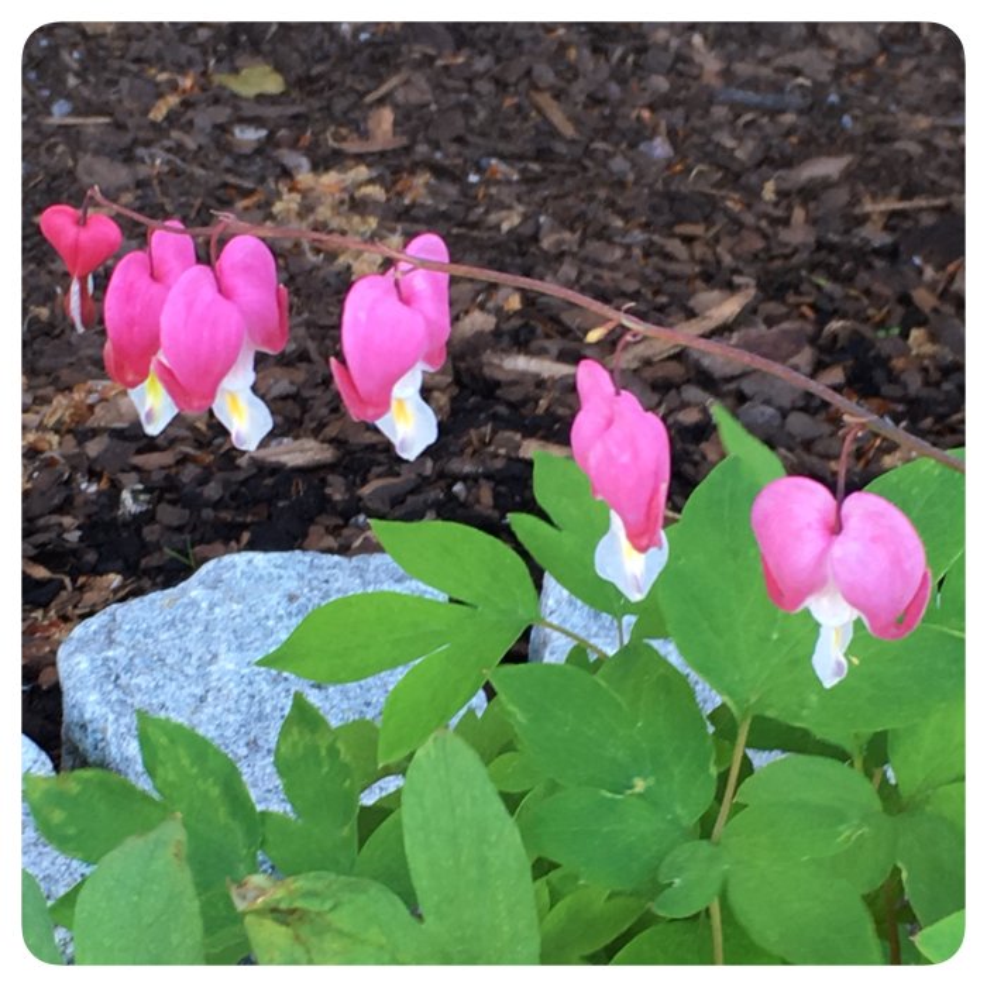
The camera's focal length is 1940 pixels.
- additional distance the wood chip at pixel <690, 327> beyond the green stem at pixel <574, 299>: 21.5 cm
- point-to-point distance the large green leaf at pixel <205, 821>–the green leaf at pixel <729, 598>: 15.0 cm
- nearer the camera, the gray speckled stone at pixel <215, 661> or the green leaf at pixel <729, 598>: the green leaf
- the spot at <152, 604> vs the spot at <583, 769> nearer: the spot at <583, 769>
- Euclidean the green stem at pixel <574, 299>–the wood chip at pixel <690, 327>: 22.1 cm
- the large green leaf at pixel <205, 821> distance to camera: 50.9 cm
